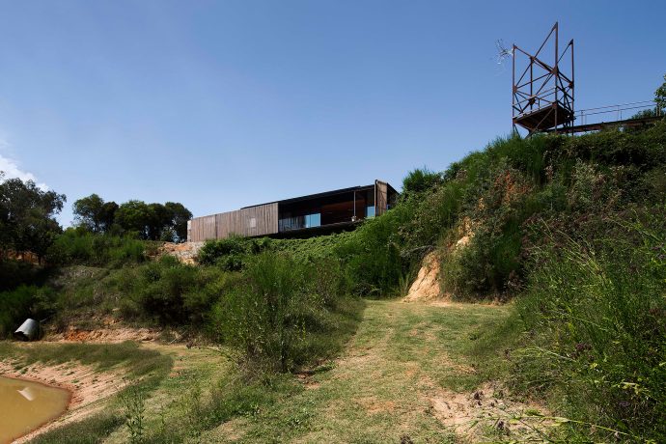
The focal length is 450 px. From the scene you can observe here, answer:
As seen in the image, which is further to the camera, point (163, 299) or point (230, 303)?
point (163, 299)

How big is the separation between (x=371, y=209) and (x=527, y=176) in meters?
11.8

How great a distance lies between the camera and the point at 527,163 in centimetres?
1370

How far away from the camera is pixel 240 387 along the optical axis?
5.86 m

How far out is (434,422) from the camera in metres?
4.14

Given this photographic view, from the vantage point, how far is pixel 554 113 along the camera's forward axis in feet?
61.5

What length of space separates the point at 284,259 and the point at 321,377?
14.2ft

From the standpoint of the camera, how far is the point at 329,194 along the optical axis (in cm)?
2691

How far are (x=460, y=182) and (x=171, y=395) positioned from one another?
38.0 ft

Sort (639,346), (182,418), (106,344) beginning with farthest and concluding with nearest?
1. (106,344)
2. (182,418)
3. (639,346)

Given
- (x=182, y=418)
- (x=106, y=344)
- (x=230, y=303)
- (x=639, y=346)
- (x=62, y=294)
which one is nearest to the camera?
(x=639, y=346)

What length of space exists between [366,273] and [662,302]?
1291 centimetres

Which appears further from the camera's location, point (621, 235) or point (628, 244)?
point (621, 235)

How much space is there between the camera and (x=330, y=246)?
64.8 ft

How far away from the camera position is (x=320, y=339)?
302 inches

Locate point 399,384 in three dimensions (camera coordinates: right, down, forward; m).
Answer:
(0.77, 1.90, 5.29)

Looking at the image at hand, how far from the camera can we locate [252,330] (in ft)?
22.0

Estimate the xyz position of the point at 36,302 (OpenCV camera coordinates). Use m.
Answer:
(-10.95, 2.97, 16.70)

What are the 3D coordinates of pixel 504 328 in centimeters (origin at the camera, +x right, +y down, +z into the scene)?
(235, 146, 621)

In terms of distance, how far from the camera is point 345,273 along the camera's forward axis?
1342 cm

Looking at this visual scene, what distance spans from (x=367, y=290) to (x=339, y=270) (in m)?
2.86

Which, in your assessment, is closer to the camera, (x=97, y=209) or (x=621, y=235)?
(x=621, y=235)

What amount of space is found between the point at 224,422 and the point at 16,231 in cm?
2030
